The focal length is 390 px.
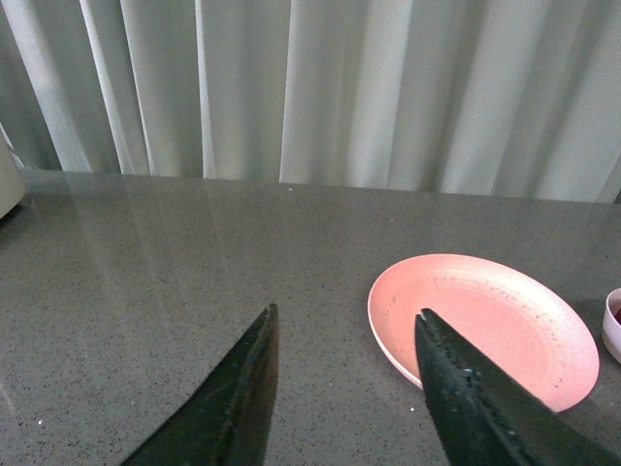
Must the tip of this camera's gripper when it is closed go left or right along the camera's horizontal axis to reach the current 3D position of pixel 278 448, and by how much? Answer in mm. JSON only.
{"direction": "left", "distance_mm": 34}

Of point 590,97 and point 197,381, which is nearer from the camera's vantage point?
point 197,381

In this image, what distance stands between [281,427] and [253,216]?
0.38 m

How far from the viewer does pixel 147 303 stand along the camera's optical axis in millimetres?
458

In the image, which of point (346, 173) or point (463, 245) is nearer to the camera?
point (463, 245)

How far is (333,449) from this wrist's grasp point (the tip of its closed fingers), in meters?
0.26

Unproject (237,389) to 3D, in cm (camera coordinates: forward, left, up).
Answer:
(7.0, 1.3, -2.7)

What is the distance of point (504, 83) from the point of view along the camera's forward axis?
60.0 cm

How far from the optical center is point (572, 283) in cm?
49.1

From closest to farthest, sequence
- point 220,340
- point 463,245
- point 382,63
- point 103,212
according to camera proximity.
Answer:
point 220,340 < point 463,245 < point 382,63 < point 103,212

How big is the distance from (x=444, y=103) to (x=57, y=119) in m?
0.71

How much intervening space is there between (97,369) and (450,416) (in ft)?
1.28

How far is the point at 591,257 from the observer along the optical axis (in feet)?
1.78

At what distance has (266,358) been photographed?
0.266 feet

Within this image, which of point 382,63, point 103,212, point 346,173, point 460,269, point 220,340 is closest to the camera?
point 220,340

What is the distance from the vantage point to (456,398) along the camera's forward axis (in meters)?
0.08

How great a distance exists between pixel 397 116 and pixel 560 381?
0.45 meters

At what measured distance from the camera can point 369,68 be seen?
2.032ft

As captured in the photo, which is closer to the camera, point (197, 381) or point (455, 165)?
point (197, 381)

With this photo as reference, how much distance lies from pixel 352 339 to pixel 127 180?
59.4 cm

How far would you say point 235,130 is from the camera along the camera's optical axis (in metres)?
0.70

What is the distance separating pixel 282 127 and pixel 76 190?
410 millimetres

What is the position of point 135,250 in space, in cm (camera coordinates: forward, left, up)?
(55.5, 25.1, -1.8)

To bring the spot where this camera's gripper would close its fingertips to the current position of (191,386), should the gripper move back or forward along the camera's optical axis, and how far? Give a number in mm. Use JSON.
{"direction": "forward", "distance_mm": 257}

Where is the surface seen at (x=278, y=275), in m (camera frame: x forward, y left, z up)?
(0.506, 0.040, -0.048)

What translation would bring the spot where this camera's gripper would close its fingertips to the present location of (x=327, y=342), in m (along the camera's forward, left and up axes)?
(0.305, -0.009, -0.087)

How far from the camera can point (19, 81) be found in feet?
2.35
